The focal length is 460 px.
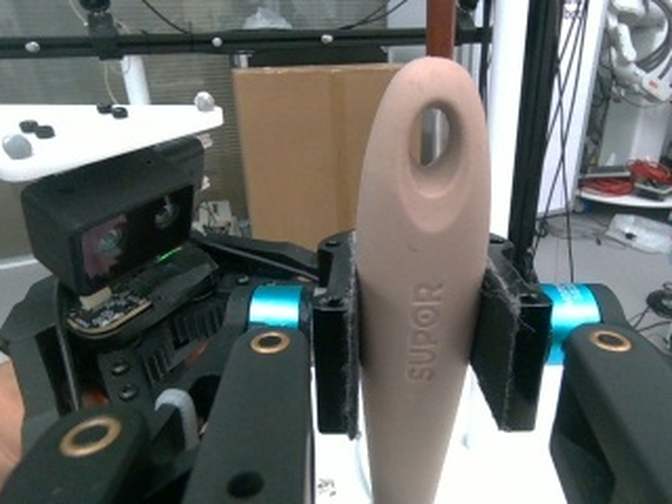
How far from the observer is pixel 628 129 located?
251.6cm

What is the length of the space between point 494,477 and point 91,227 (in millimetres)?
367

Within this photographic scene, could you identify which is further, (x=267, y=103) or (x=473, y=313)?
(x=267, y=103)

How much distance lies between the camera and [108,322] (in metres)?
0.148

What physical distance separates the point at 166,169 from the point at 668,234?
2753mm

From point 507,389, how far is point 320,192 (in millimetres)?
1788

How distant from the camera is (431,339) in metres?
0.089

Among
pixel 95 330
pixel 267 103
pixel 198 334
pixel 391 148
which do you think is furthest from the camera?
pixel 267 103

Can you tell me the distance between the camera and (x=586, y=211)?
2609mm

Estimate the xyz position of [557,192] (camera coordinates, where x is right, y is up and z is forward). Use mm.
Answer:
(1163, 314, 2320)

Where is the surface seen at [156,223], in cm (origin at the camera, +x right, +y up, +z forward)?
(-6.2, 1.0, 16.2)

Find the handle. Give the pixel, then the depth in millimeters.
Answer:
[423,274], 84 millimeters

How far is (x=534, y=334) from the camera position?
0.076m

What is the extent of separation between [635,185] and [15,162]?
2911mm

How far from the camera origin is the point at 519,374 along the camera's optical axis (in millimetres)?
79

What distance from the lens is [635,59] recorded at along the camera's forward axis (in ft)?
7.228

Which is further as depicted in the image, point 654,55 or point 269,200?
point 654,55

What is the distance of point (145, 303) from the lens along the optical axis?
155 millimetres
